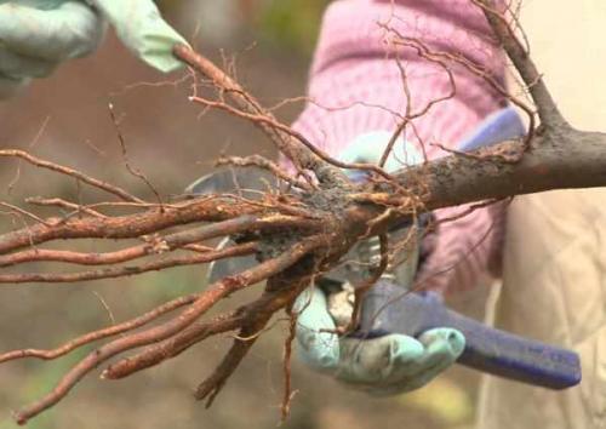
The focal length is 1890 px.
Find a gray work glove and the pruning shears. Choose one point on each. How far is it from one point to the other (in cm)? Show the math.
Gray work glove: pixel (384, 350), depth ~ 91.4 cm
Pruning shears: pixel (418, 309), depth ~ 91.6 cm
Offset in the image plane ~ 2.6 cm
Depth offset = 91.6 - 91.4 = 0.2 cm
Distance = sqrt(offset in the image plane**2 + depth offset**2) = sqrt(2.6**2 + 0.2**2) = 2.6 cm
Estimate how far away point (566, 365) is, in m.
0.878
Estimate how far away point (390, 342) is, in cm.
91.1
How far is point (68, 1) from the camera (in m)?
0.910
